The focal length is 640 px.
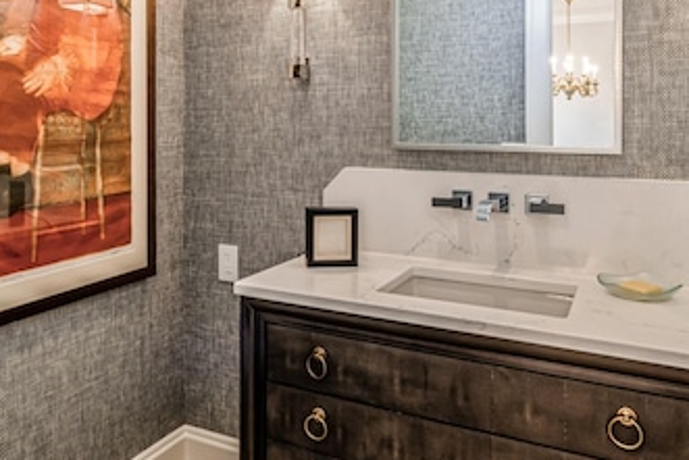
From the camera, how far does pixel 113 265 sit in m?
1.97

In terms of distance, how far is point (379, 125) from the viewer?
1986mm

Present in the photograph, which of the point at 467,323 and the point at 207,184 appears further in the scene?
the point at 207,184

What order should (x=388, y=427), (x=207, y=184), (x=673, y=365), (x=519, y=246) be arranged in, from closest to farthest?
(x=673, y=365) < (x=388, y=427) < (x=519, y=246) < (x=207, y=184)

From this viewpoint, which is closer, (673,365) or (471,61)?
(673,365)

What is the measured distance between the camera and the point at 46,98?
5.41ft

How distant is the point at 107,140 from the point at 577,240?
53.9 inches

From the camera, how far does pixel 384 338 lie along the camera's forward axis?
153cm

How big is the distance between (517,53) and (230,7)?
979mm

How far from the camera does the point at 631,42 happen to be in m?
1.69

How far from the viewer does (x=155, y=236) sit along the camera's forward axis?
2131 mm

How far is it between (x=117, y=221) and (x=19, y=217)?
369mm

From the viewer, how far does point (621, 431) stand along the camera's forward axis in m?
1.35

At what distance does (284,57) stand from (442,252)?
31.8 inches

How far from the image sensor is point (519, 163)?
184 centimetres

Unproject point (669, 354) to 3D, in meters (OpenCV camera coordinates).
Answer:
(0.59, 0.22, 1.28)

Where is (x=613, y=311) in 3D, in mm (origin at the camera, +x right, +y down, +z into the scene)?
(584, 169, 1503)

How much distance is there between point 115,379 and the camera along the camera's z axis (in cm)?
206

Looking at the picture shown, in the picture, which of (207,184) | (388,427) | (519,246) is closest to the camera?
(388,427)

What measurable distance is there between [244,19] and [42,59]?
0.73 meters

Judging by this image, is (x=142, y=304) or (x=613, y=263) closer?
(x=613, y=263)

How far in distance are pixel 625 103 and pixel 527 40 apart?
0.30 metres

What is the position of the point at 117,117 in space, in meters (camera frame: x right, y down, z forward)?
(-0.70, -0.35, 1.91)
